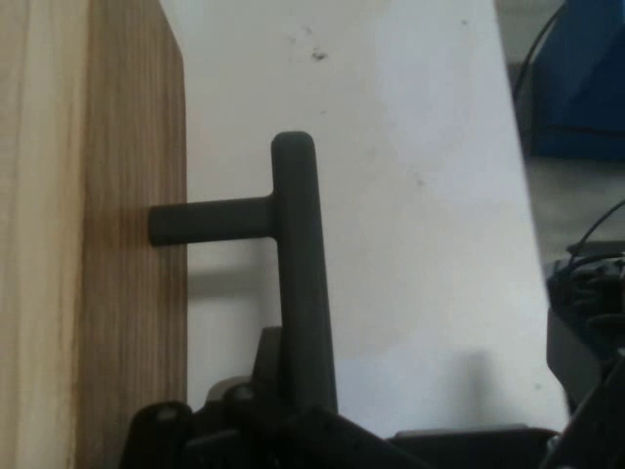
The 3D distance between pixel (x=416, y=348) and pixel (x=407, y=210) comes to 58 mm.
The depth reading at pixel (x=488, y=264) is 247 mm.
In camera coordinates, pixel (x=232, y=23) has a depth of 283 mm.
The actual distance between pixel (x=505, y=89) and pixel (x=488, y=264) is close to 82 mm.
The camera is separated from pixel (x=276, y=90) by 272 mm.
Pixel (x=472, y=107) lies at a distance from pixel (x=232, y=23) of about 119 mm.
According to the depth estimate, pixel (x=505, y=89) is 269 mm from the camera.
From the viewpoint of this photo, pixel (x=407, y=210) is 254 mm away.
